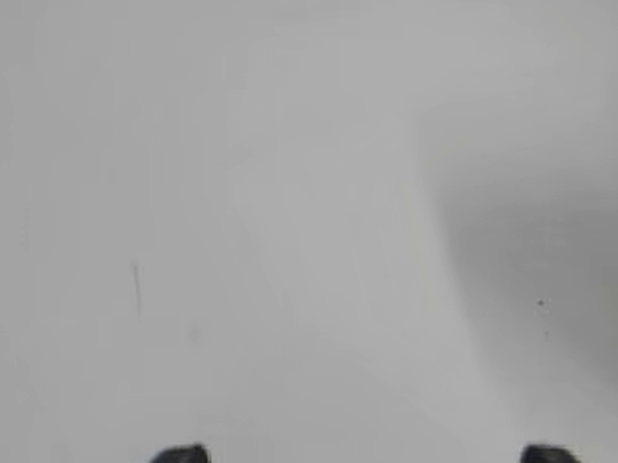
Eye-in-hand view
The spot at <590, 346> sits 17.5 in from the camera.
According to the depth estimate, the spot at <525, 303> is 18.2 in from the camera.
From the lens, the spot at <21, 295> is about 18.2 in away.
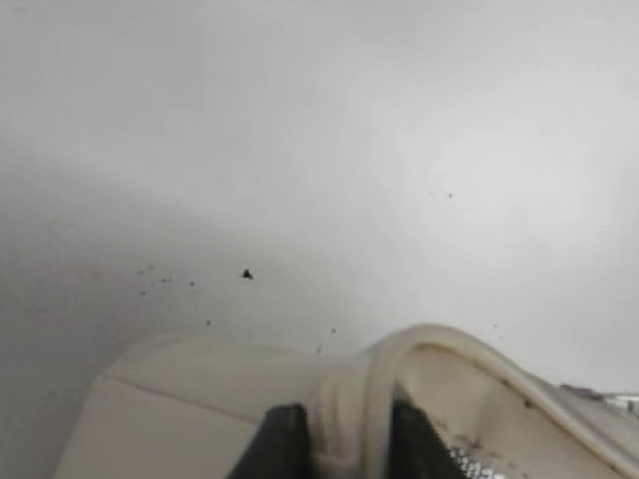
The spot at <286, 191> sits 10.5 in from the camera.
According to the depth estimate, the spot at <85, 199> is 9.4 in from the camera.
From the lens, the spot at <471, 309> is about 11.5 in away.
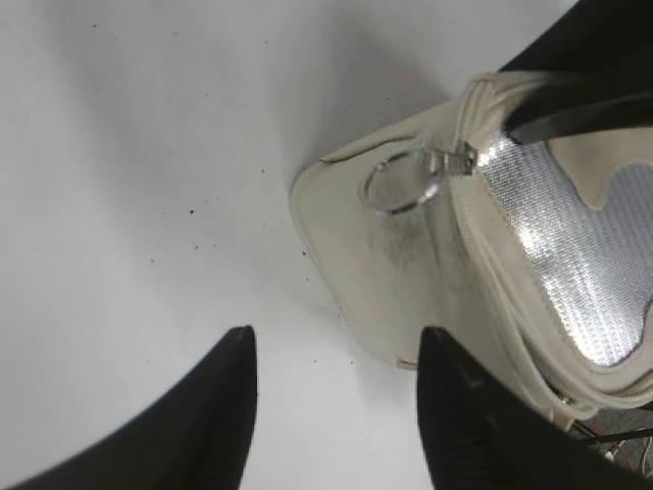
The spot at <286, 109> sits 11.5 in from the camera.
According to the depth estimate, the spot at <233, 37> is 11.1 in from the camera.
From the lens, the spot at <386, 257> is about 8.4 in away.
